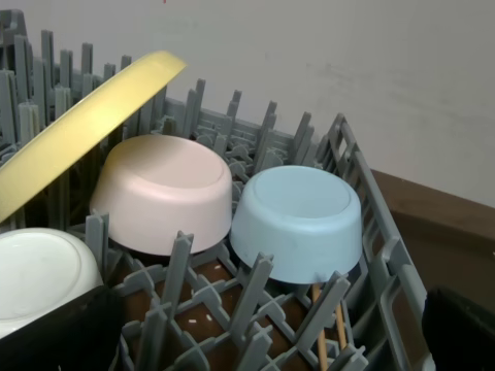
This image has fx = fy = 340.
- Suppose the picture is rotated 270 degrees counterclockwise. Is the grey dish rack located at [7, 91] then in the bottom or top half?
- top
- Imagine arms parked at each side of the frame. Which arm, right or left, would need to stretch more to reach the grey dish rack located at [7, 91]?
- right
